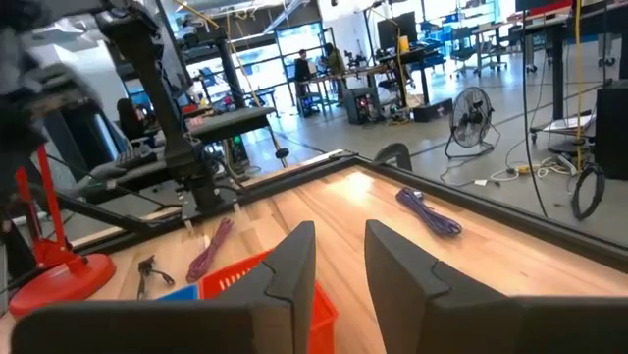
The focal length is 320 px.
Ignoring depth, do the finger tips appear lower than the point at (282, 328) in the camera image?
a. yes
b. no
b. no
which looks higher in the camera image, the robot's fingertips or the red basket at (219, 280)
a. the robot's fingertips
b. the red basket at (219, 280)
a. the robot's fingertips
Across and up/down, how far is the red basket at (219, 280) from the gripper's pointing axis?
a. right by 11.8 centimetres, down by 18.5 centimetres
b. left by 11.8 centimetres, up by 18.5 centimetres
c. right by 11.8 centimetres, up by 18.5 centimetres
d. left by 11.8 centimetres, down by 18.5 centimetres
d. left by 11.8 centimetres, down by 18.5 centimetres
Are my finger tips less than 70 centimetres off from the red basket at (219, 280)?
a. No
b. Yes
b. Yes
